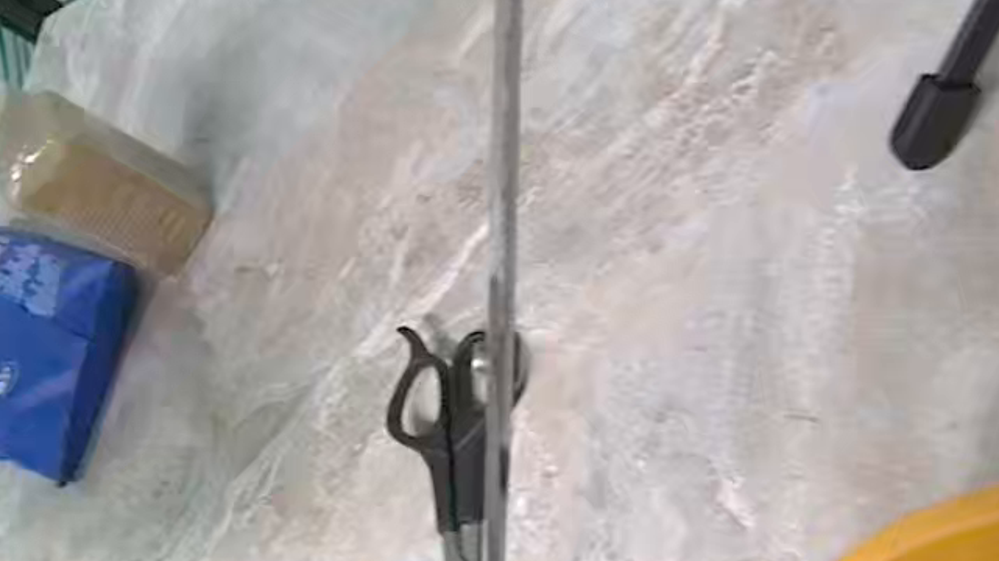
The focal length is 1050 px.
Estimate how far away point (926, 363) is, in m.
0.248
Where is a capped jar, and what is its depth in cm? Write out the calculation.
Location: (81, 183)
Edge pixels: (61, 241), (103, 119)
Apparent span = √((103 − 61)² + (241 − 119)²) = 129 px
True span ≈ 5.4 cm
Depth = focal length × true span / apparent span = 1050 × 5.4 / 129 = 44.0 cm
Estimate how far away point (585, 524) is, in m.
0.302
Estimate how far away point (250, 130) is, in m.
0.498
